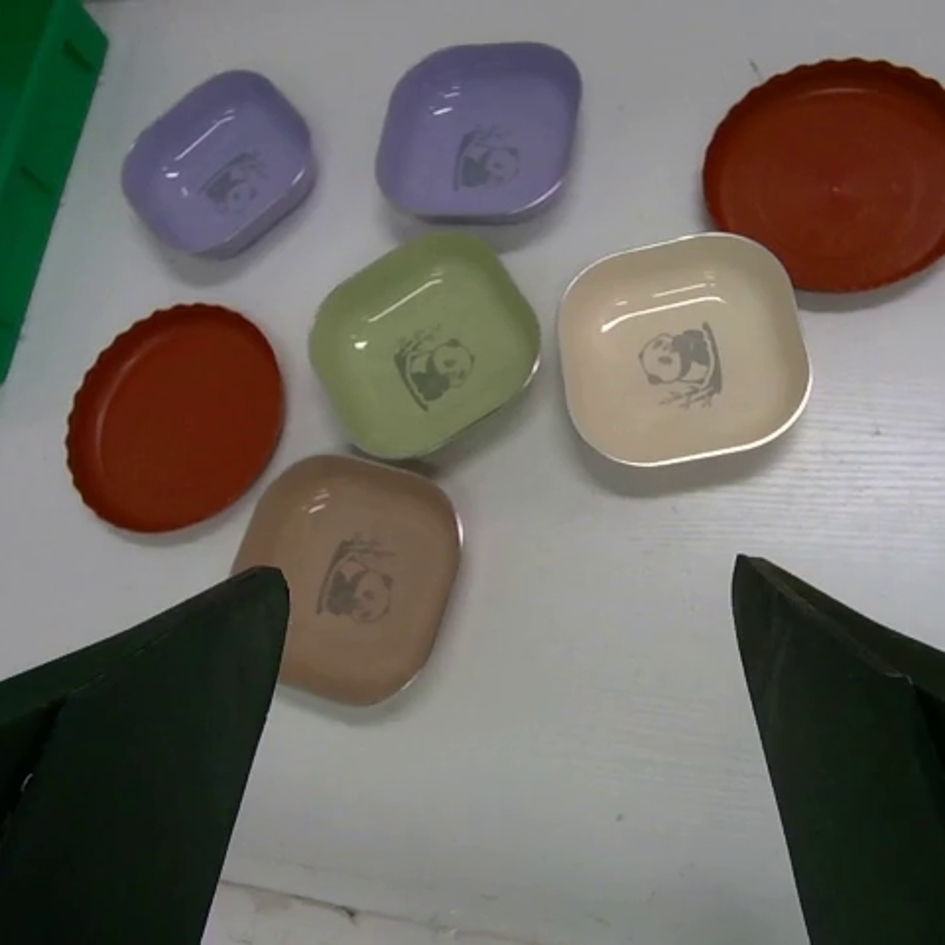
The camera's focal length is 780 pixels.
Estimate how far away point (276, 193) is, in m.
0.599
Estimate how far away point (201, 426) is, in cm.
55.6
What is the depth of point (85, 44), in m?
0.659
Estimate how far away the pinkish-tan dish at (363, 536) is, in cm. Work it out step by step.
Actual span ≈ 14.3 cm
Opposite edges: (306, 687), (380, 465)
Apparent span = √((380 - 306)² + (687 - 465)²) = 234 px
Depth = focal length × actual span / apparent span = 780 × 14.3 / 234 = 47.7 cm
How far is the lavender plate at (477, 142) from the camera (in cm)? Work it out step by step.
Actual span ≈ 13.6 cm
Opposite edges: (387, 117), (572, 143)
Apparent span = √((572 - 387)² + (143 - 117)²) = 187 px
Depth = focal length × actual span / apparent span = 780 × 13.6 / 187 = 56.7 cm
